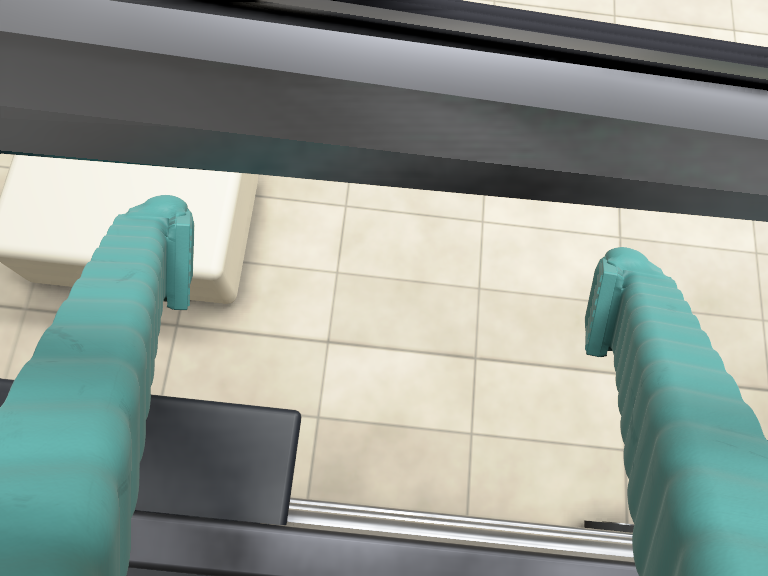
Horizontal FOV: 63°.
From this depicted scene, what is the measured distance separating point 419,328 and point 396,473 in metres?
0.286

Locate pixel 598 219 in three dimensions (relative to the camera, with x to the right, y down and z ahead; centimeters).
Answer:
(47.0, -15.0, 135.9)

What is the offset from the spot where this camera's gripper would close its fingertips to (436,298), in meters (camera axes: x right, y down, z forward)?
(0.104, 0.031, 0.978)

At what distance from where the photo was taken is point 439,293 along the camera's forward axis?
1.285m

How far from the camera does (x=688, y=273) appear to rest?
52.39 inches

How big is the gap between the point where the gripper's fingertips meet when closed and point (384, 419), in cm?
93.3

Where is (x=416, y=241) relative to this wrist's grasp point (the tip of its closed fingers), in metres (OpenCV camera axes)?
(0.065, -0.089, 1.016)

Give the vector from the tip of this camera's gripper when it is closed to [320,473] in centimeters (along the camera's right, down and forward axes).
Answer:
(-12.3, 35.6, 85.7)

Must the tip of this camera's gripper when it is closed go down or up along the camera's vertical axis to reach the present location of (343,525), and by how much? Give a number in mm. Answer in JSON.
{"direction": "down", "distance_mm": 114}

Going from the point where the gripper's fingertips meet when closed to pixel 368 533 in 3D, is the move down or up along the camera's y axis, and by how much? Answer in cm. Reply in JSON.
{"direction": "down", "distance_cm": 10.7}

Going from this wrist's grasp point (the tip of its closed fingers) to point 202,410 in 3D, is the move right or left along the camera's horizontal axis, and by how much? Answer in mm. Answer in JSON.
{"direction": "left", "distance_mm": 79}

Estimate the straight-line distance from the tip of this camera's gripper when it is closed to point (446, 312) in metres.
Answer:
0.980

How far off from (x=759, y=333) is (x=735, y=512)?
1403 mm

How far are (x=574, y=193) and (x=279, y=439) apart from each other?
9.07 inches

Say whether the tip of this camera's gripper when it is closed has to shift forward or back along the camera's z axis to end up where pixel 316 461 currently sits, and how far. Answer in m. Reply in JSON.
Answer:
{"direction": "forward", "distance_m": 0.864}

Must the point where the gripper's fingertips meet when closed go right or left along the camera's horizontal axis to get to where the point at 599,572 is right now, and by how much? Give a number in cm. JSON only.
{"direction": "right", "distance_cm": 7.8}

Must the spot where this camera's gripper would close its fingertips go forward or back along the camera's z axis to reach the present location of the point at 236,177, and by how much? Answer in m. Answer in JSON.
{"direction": "forward", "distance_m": 0.847}

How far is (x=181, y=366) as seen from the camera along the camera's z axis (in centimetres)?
120.8

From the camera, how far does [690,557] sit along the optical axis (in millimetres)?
91

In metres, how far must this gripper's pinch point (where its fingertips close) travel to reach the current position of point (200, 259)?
0.853
